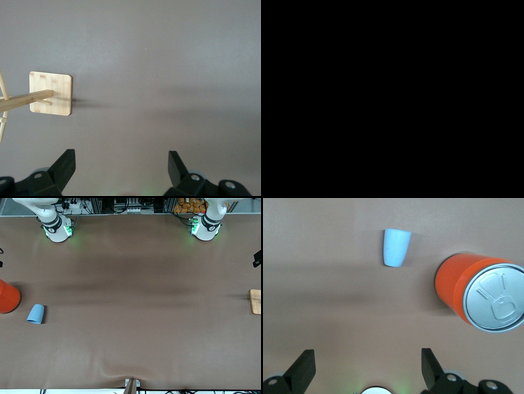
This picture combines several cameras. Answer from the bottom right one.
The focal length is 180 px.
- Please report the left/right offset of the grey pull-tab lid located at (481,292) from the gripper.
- Roughly 24.0 cm right.
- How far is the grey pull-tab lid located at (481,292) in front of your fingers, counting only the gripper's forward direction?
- 23.9 cm or so.
